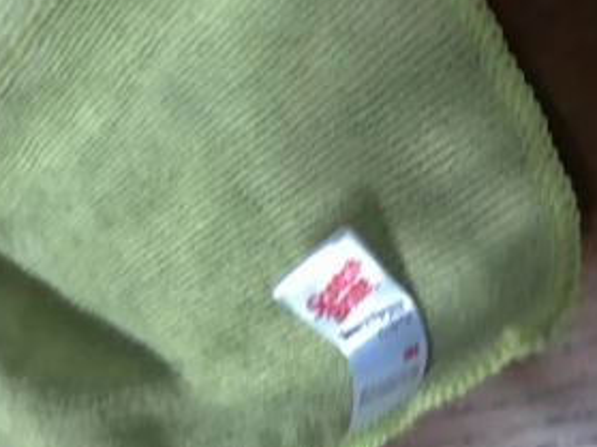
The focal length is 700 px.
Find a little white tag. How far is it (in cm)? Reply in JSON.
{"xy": [337, 291], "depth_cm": 13.1}
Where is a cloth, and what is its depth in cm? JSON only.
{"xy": [71, 101], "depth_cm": 16.6}
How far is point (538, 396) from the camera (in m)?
0.120
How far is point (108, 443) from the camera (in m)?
0.166
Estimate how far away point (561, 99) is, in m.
0.109
